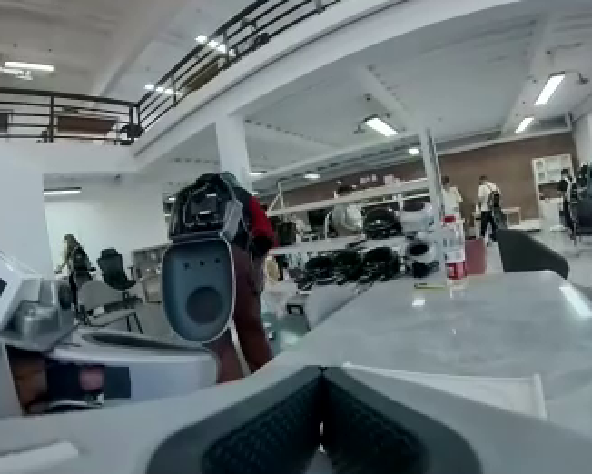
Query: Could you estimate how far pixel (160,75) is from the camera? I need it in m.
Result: It's 3.74 m away.
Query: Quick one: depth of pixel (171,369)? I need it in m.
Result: The camera is 0.15 m from pixel (171,369).
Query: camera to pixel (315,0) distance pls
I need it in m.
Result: Its depth is about 2.28 m.
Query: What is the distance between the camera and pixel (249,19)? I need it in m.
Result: It's 2.80 m away.
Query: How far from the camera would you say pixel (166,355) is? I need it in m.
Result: Somewhere near 0.16 m.
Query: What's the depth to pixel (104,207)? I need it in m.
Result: It's 4.46 m away.
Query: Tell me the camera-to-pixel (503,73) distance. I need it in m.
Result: The camera is 2.64 m from pixel (503,73).
